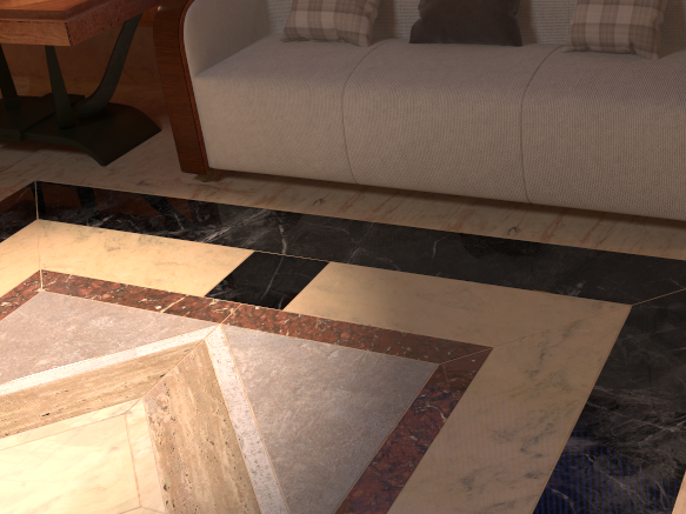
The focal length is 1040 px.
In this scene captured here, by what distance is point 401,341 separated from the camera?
2.39 metres

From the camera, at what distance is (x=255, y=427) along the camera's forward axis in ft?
7.20

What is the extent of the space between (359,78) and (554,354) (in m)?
1.02

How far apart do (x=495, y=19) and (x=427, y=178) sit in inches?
19.0

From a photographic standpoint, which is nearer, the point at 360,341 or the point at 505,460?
the point at 505,460

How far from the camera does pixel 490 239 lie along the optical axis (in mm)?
2743

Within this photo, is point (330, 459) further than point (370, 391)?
No

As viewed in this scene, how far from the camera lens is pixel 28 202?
11.1 feet

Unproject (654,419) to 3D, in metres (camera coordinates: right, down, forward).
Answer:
(0.61, 0.32, 2.03)

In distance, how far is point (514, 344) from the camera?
7.60 ft

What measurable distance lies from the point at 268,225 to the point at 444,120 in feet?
2.00

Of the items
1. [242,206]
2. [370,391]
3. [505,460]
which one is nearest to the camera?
[505,460]

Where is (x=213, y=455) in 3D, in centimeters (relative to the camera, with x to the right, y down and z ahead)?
(-26, 39, 214)

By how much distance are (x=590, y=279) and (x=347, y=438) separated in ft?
2.50

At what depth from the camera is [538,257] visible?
8.63 ft

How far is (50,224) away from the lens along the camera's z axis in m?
3.21

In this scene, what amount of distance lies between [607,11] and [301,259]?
3.41 feet

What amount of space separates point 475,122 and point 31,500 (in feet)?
4.54

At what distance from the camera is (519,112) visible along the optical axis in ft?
8.61

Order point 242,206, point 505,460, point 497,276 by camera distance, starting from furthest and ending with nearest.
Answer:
point 242,206 > point 497,276 > point 505,460

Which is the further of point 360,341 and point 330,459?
point 360,341

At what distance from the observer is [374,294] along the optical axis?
259cm

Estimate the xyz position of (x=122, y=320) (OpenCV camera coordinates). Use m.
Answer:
(-0.55, 0.16, 2.65)
